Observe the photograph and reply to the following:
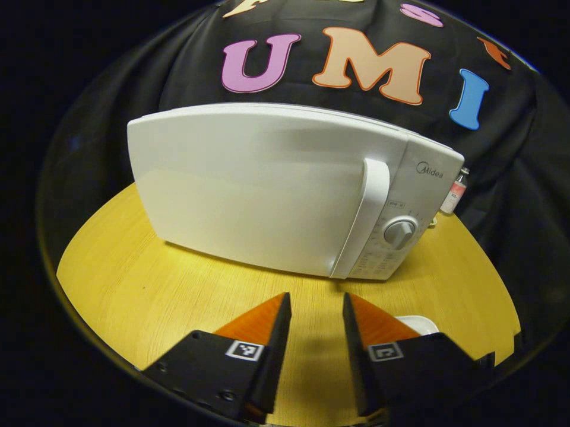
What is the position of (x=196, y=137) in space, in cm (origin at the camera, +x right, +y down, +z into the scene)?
(-8.9, -8.2, 15.7)

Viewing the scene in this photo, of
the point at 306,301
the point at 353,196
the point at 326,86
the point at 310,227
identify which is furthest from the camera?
the point at 326,86

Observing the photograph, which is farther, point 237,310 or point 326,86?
point 326,86

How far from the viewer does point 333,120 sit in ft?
0.421

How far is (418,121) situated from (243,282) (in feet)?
2.211

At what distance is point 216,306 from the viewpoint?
0.719 ft

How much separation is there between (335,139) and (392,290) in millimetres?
268

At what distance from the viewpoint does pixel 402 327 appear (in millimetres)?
74

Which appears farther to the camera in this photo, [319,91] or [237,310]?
[319,91]

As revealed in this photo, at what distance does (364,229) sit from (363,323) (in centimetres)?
9.0

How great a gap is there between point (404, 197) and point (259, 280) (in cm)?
22.7

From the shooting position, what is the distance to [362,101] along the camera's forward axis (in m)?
0.448

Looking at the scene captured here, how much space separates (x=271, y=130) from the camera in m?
0.143

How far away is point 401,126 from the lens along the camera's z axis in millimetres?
460

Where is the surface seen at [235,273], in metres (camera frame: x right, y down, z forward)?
(-0.079, 0.101, 0.270)

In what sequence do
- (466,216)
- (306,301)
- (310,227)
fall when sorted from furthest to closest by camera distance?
(466,216) > (306,301) > (310,227)

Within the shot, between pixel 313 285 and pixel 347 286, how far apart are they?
0.171 feet

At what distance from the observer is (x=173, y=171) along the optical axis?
0.187 m

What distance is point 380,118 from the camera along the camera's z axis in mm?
467

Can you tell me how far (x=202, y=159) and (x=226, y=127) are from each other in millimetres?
46

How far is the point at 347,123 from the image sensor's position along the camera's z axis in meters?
0.127

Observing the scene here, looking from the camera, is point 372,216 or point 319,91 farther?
point 319,91

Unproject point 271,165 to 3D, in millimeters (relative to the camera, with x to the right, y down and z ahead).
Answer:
(-13, -48, 163)
